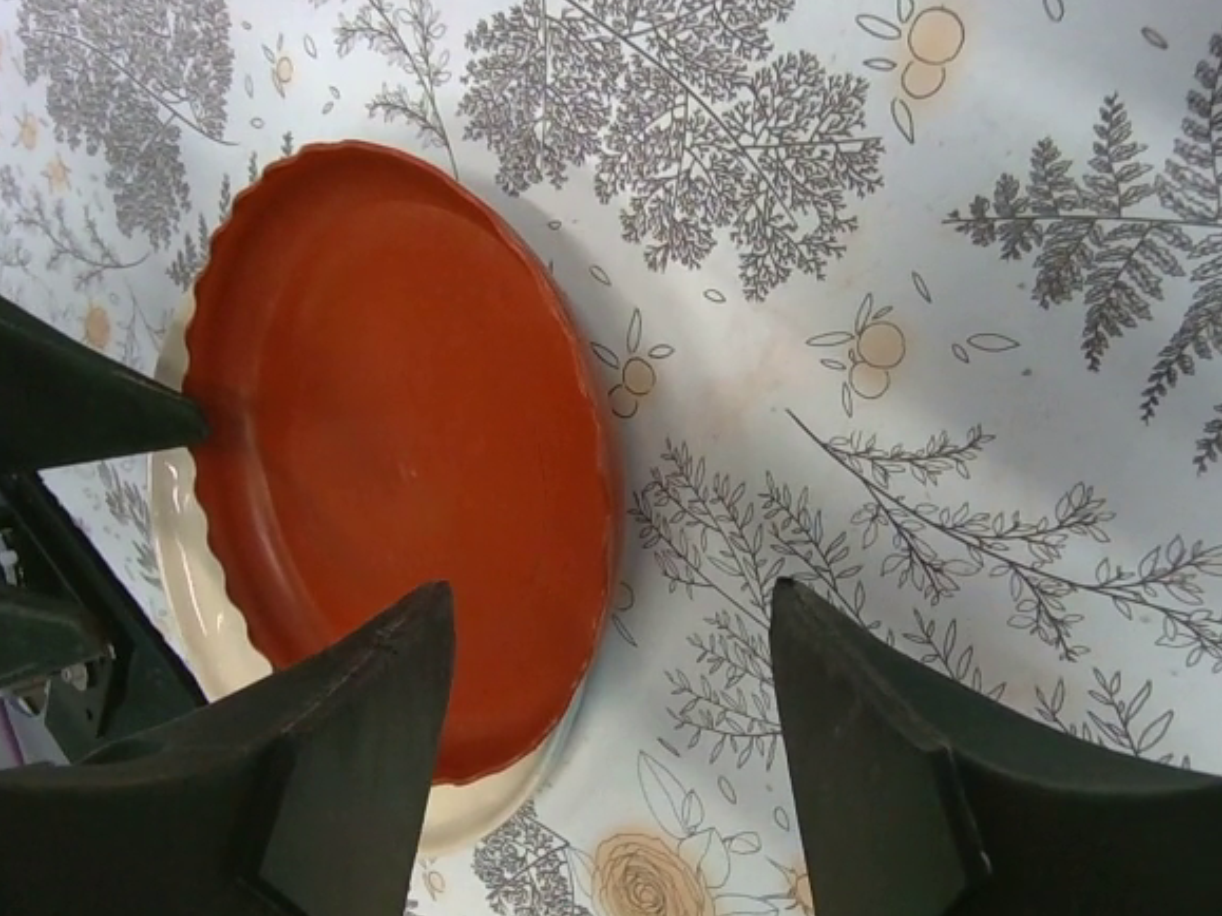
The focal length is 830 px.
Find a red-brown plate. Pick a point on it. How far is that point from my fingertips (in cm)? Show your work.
Where the fingertips would meet: at (611, 601), depth ≈ 14.9 cm
Red-brown plate: at (387, 374), depth ≈ 23.8 cm
Forward = object depth - fingertip depth = 23.8 - 14.9 = 8.9 cm
Right of the fingertips ≈ -6.5 cm
Down from the fingertips ≈ -5.4 cm
Distance = √(forward² + right² + down²) = √(8.9² + (-6.5)² + (-5.4)²) = 12.3 cm
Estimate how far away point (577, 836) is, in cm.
24.6
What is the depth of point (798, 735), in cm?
12.6
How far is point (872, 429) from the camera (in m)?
0.18
